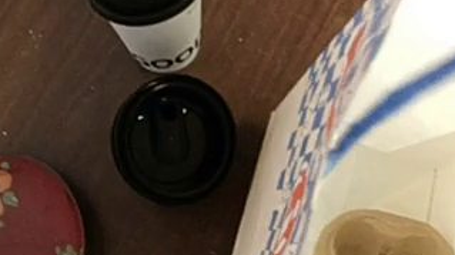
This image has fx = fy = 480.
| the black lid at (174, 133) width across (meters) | 0.09 |
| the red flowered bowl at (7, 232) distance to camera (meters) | 0.36 |
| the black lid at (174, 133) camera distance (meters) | 0.33 |
